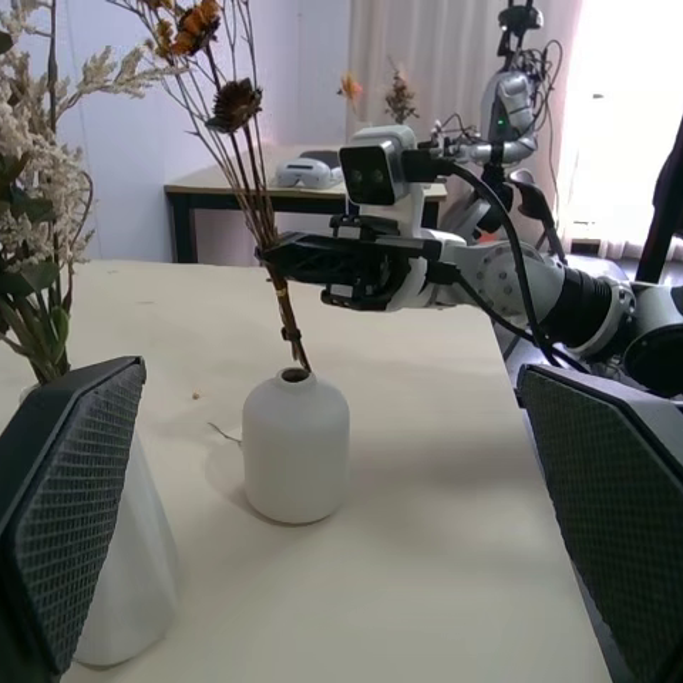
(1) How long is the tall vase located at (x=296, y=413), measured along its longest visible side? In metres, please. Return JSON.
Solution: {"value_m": 0.103}
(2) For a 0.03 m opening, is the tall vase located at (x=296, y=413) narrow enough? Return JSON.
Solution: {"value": false}
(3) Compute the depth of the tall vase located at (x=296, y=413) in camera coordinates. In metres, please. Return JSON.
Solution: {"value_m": 0.349}
